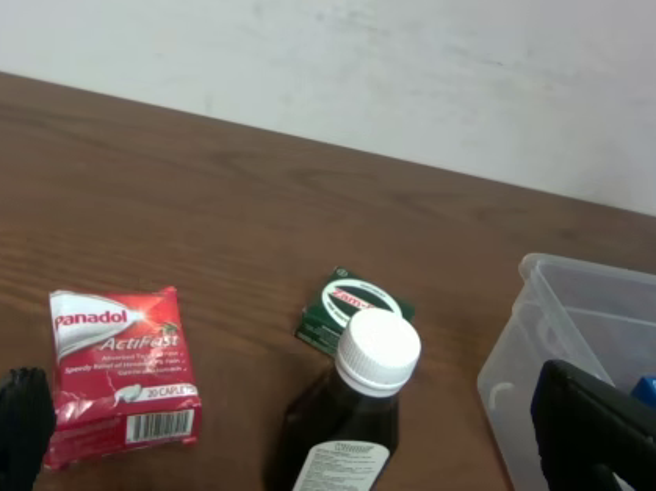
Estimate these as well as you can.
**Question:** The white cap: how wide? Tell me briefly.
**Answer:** 29mm

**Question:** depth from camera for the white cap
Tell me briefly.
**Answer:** Estimated at 195mm.

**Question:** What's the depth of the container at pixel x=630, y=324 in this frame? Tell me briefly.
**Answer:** About 313mm.

